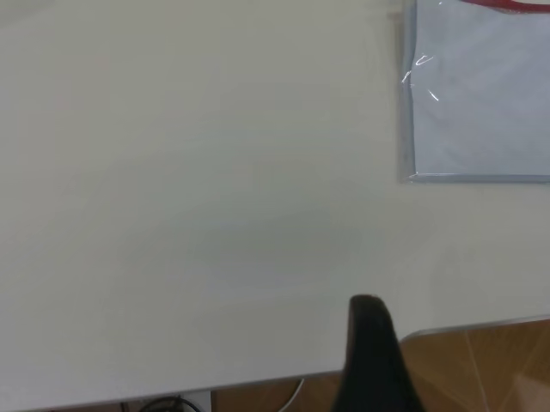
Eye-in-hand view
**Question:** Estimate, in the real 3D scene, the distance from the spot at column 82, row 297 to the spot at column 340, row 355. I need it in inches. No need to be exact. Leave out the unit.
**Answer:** 9

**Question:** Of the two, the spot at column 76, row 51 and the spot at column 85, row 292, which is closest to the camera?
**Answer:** spot at column 85, row 292

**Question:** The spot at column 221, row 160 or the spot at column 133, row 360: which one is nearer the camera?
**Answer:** spot at column 133, row 360

